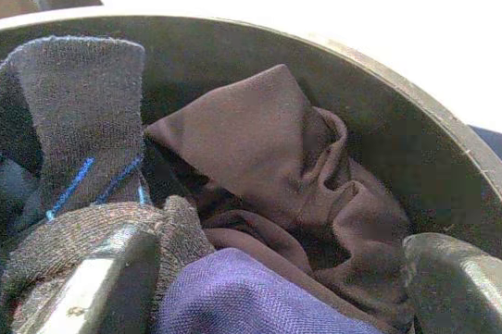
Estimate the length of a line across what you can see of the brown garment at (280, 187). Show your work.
True size ≈ 11.6 cm
Opposite edges: (214, 90), (374, 324)
Apparent size = √((374 - 214)² + (324 - 90)²) = 283 px
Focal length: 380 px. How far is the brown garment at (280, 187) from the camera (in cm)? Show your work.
Depth = focal length × true size / apparent size = 380 × 11.6 / 283 = 15.6 cm
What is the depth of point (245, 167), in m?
0.164
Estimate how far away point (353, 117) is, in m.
0.187
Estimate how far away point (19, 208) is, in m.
0.150
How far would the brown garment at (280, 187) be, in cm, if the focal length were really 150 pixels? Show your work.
Depth = focal length × true size / apparent size = 150 × 11.6 / 283 = 6.1 cm
